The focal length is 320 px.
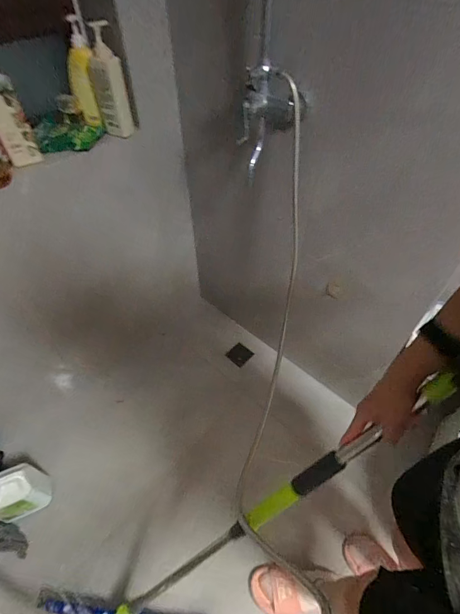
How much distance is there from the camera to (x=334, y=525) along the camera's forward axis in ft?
3.770

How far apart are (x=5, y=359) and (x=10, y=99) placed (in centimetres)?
84.9

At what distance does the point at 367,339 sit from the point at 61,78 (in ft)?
4.122

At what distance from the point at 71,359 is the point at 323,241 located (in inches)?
44.37

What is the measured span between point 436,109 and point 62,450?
1499mm

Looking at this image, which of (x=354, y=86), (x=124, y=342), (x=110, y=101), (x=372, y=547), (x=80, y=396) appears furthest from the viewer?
(x=124, y=342)

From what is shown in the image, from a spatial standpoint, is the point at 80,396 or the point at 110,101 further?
the point at 80,396

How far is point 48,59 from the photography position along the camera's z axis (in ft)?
2.885

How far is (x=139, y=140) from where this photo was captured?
1062 mm

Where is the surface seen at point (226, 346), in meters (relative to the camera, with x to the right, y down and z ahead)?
(-0.019, 0.197, 1.622)

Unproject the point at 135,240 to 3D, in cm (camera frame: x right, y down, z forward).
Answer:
(-40.7, -28.6, 138.9)

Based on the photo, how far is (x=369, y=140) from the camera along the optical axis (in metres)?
0.549

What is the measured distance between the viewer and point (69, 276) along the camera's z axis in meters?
1.361

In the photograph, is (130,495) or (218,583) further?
(130,495)

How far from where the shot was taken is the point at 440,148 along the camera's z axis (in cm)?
56.4

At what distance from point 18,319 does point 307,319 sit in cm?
103.5

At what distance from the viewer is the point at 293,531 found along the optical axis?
3.731ft

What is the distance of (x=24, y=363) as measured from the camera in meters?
1.249

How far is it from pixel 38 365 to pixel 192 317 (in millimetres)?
693

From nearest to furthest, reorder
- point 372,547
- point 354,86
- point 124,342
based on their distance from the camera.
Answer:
1. point 354,86
2. point 372,547
3. point 124,342

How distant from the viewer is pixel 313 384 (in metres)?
1.489

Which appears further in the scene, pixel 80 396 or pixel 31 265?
pixel 80 396

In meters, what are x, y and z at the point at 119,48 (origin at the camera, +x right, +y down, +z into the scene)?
(-0.286, -0.665, 0.830)
